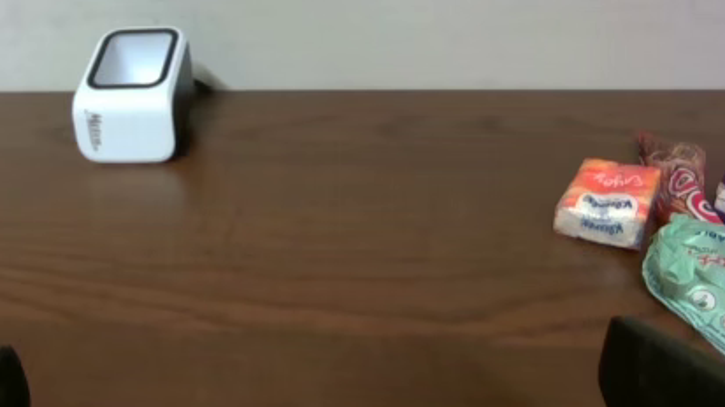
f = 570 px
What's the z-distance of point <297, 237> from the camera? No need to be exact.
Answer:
40 cm
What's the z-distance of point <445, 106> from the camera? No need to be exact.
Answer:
58 cm
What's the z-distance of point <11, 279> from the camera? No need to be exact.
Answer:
36 cm
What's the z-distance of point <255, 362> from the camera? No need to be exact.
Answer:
31 cm
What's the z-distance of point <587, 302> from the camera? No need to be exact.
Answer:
35 cm
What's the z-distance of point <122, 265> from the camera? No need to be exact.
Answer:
37 cm
